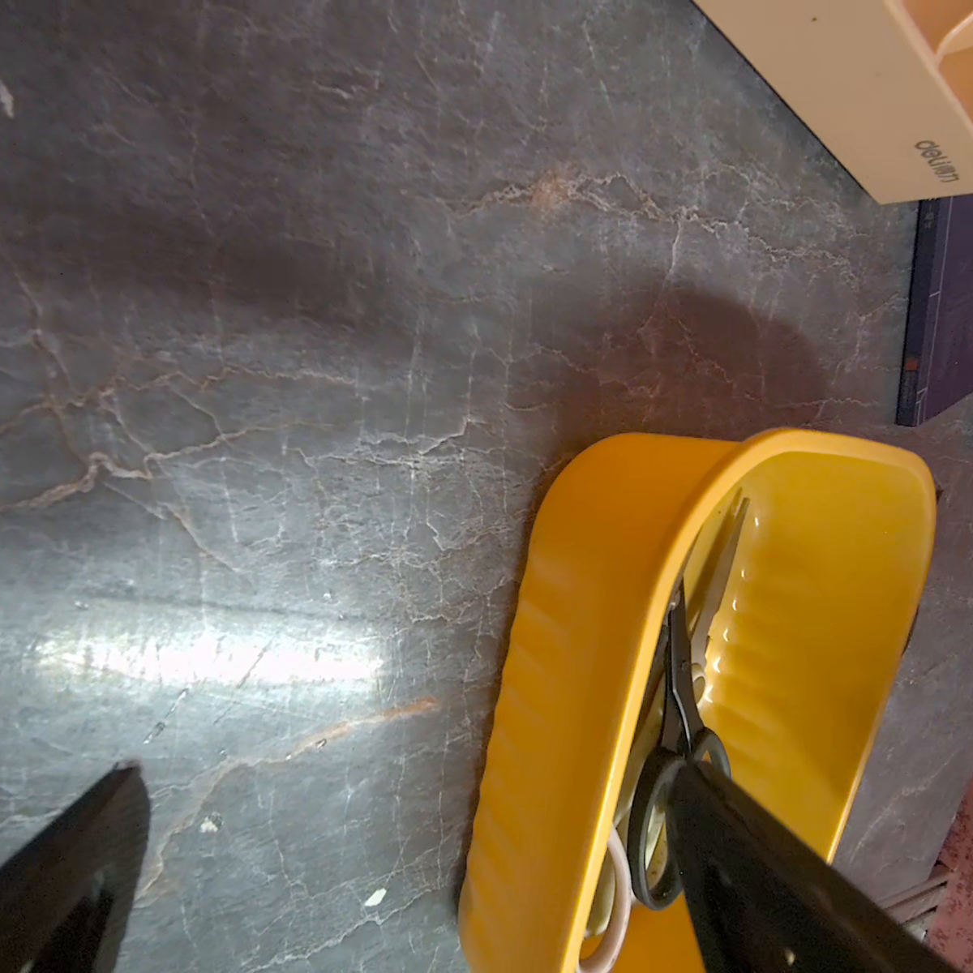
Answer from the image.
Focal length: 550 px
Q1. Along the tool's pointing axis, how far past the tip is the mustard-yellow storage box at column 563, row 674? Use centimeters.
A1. 6.3

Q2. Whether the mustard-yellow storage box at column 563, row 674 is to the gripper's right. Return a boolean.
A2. true

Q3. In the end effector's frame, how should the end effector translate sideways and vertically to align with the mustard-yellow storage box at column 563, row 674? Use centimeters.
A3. 4.7 to the right and 3.7 down

